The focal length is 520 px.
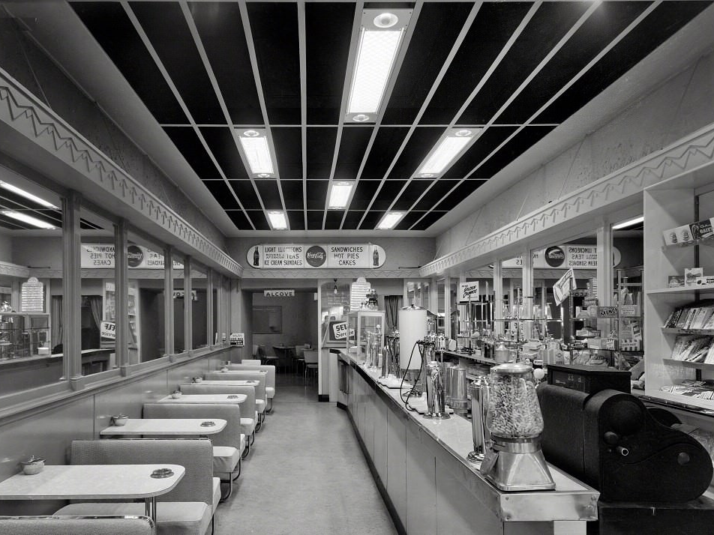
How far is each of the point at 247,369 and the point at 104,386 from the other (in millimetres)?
4979

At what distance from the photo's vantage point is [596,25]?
3.11m

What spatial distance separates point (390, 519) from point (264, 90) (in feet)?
11.9

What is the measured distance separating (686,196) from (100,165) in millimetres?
4063

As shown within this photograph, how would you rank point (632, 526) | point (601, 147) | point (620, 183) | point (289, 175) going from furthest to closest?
point (289, 175)
point (601, 147)
point (620, 183)
point (632, 526)

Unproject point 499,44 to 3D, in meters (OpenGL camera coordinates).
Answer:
(0.90, 1.41, -3.32)

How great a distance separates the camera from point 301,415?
30.3 ft

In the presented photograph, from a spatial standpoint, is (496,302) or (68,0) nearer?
(68,0)

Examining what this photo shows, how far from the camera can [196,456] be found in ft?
11.5

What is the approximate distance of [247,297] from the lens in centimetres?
1267

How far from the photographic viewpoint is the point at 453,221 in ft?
31.1

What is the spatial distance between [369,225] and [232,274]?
283 centimetres

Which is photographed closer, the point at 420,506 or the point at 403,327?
the point at 420,506

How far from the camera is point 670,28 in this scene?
3.17 metres

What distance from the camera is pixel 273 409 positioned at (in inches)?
385

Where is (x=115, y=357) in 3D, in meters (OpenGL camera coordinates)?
(-2.18, -0.81, -4.73)

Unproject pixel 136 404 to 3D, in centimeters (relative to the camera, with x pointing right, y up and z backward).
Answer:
(-208, -130, -494)

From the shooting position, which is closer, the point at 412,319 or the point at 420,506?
the point at 420,506

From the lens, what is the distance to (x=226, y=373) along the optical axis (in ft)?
25.4

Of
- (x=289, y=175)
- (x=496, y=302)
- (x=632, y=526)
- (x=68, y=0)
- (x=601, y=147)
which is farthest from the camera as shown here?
(x=496, y=302)

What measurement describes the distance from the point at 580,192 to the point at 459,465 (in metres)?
3.31

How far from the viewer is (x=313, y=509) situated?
4674 millimetres

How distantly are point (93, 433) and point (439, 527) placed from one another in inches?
107
